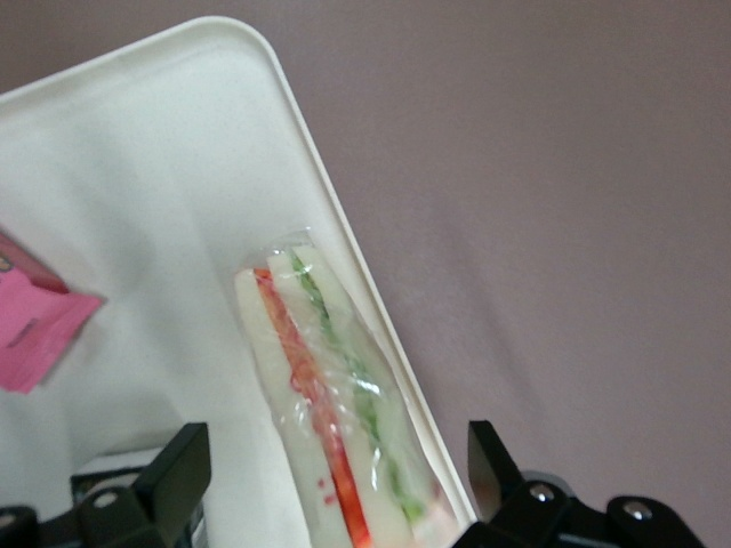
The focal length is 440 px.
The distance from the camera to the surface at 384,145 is 0.247 m.
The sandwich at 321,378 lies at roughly 0.188 m from the camera.
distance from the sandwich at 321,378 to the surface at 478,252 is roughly 0.117 m
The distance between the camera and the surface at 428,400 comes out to 0.248 m.
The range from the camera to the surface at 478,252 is 0.250 m.
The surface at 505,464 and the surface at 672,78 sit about 0.263 m from each other.
